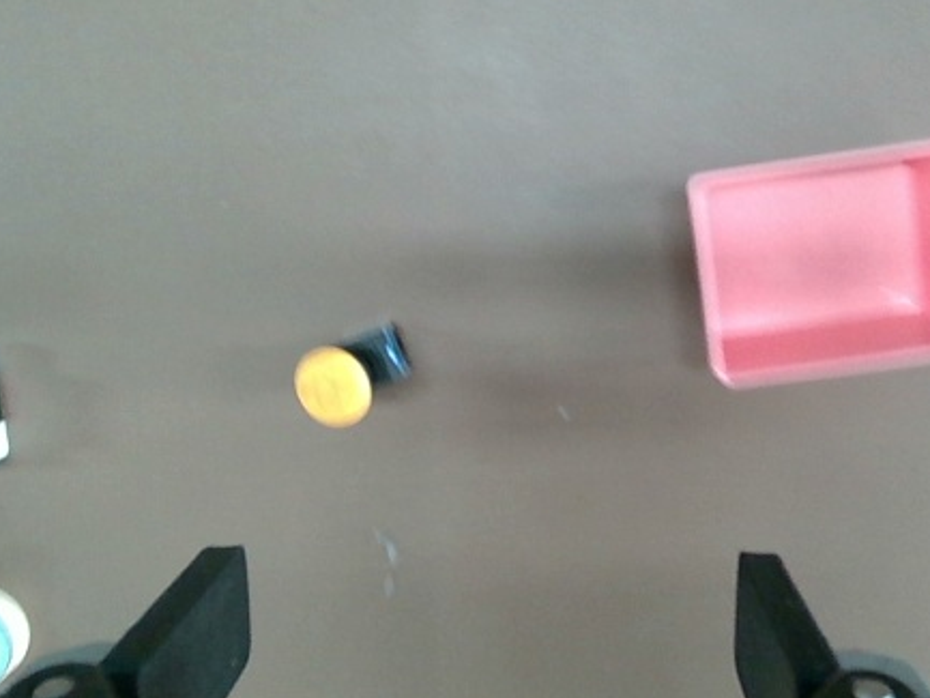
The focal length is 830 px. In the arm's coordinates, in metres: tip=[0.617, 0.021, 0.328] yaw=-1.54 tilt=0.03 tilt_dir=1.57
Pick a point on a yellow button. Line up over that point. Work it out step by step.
Yellow button: pixel (340, 381)
Going straight down, the gripper lands at: (548, 305)
Gap right in the image ≈ -0.110 m
Gap up in the image ≈ -0.030 m
Image right, in the arm's axes = (cos(yaw), sin(yaw)) = (cos(-1.54), sin(-1.54)) = (0.031, -1.000)
Image up, in the arm's axes = (-sin(yaw), cos(yaw)) = (1.000, 0.031)
Move = gap right × image right + gap up × image up = -0.110 × (0.031, -1.000) + (-0.030) × (1.000, 0.031) = (-0.033, 0.109) m
Goal = tip + move = (0.617, 0.021) + (-0.033, 0.109) = (0.584, 0.130) m
Distance to move = √((-0.033)² + 0.109²) = 0.114 m
Lined up to begin with (within 0.02 m)? 0.114 ≥ 0.02, so no
